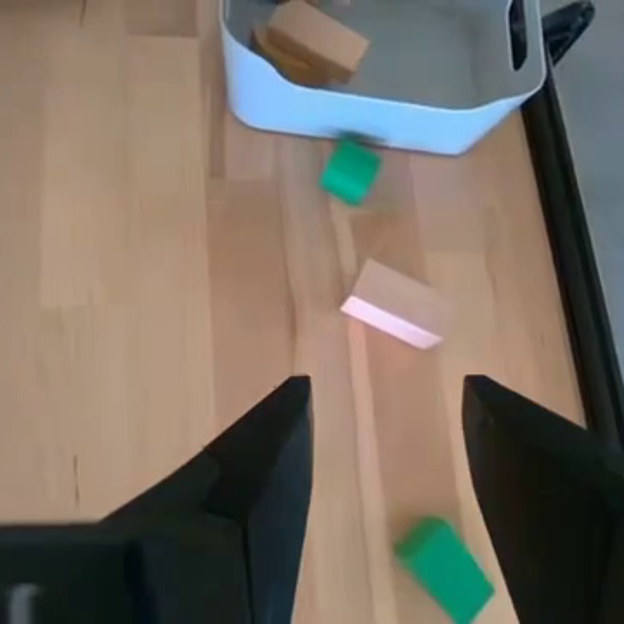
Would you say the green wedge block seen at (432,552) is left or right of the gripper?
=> right
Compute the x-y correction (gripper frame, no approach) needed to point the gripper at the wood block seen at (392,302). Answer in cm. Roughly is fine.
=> 2 to the right; 6 down
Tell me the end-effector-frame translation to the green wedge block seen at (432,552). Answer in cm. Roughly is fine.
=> 4 to the right; 18 down; 15 forward
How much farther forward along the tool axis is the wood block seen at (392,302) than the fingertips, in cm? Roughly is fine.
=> 22
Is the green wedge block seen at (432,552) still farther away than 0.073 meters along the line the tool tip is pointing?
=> Yep.
